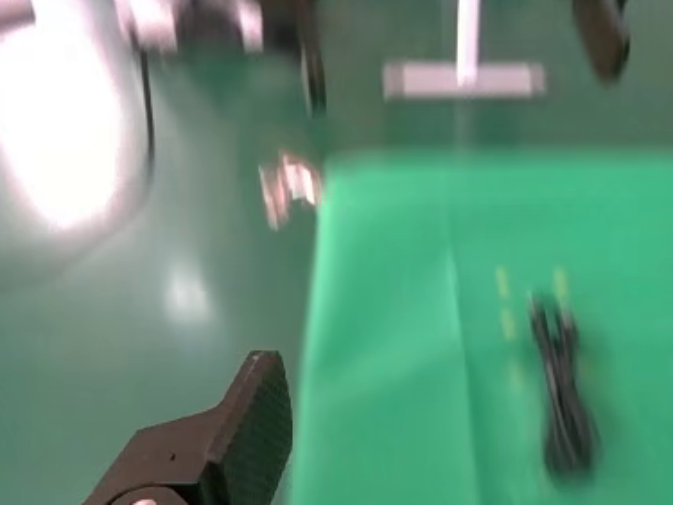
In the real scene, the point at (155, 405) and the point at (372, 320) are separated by 18.6 cm, point to point.
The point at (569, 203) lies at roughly 78.7 cm from the camera.
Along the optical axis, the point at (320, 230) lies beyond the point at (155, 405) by 13.6 cm.
